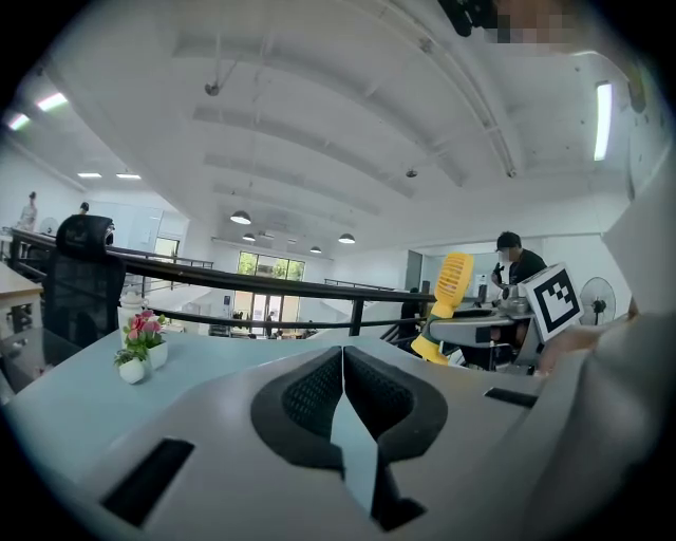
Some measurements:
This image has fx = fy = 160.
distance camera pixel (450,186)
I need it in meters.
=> 2.99 m
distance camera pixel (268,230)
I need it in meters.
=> 5.52 m
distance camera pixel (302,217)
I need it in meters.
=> 5.42 m
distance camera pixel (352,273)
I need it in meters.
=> 5.89 m
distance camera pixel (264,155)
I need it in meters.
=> 2.95 m
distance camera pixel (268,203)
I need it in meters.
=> 4.43 m
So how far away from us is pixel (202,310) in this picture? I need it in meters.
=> 4.96 m
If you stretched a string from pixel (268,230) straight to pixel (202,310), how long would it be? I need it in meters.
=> 4.05 m
